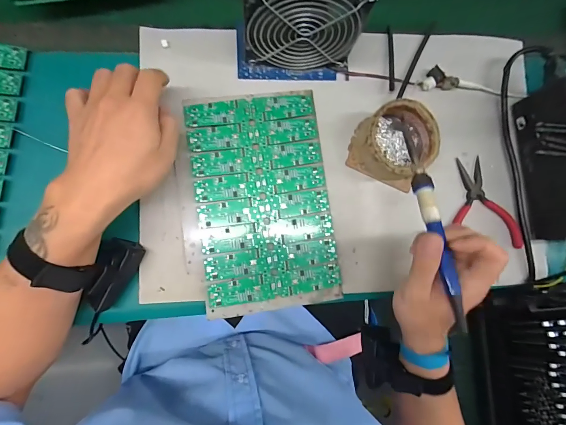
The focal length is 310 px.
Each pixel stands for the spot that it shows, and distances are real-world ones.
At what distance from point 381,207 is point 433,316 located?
0.135 meters

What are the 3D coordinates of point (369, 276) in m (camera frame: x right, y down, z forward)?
(0.102, 0.076, 0.361)

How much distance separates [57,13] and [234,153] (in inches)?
10.11

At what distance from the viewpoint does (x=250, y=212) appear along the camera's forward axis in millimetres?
349

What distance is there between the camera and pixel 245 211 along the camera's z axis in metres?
0.349

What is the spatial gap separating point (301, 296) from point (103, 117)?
0.872 ft

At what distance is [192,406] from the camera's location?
1.078 feet

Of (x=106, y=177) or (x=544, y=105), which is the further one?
(x=544, y=105)

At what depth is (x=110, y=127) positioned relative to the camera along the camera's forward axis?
26.5 cm

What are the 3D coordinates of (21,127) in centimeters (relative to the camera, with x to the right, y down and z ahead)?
(-28.1, -9.2, 33.5)

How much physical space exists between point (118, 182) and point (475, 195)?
1.294 feet

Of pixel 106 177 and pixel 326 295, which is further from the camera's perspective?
pixel 326 295

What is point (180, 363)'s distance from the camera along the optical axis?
1.329ft

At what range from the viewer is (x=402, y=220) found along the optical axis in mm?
359

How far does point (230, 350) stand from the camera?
0.420 m

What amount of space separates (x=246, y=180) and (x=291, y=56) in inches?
5.89

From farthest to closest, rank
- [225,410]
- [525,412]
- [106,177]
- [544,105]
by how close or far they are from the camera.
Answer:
[525,412] > [544,105] > [225,410] > [106,177]

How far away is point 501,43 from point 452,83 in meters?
0.101

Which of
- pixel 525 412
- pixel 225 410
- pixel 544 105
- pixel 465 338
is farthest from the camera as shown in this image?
pixel 465 338

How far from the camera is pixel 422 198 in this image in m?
0.296

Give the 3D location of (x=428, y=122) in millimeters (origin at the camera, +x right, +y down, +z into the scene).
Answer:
(166, -102, 350)

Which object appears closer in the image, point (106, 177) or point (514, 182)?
point (106, 177)

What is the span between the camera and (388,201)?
36.9 cm
